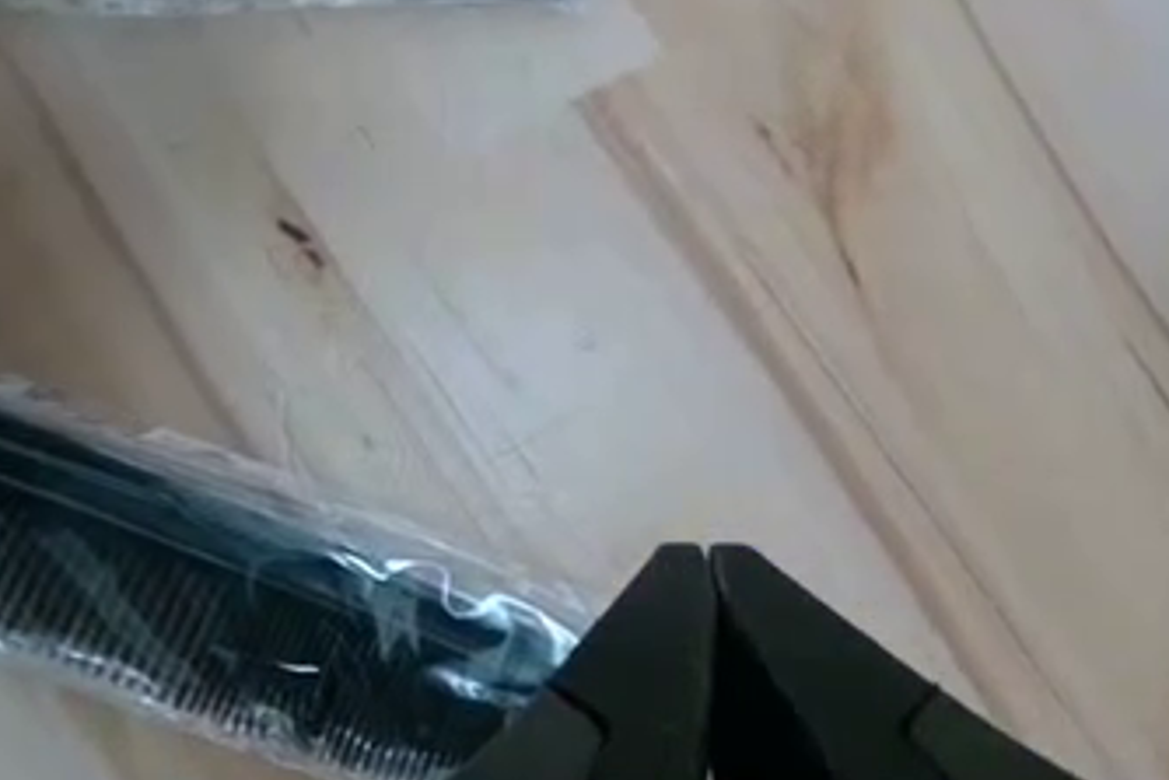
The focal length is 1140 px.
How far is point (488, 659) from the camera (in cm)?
17.3
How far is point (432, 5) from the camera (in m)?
0.198
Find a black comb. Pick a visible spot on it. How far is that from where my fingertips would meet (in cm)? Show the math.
Where the fingertips would meet: at (708, 592), depth ≈ 10.9 cm
Black comb: at (148, 603), depth ≈ 16.7 cm
Ahead = object depth − fingertip depth = 16.7 − 10.9 = 5.8 cm
Right of the fingertips ≈ -7.7 cm
Down from the fingertips ≈ 1.2 cm
Total distance = √(ahead² + right² + down²) = √(5.8² + (-7.7)² + 1.2²) = 9.7 cm
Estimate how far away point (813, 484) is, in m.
0.190
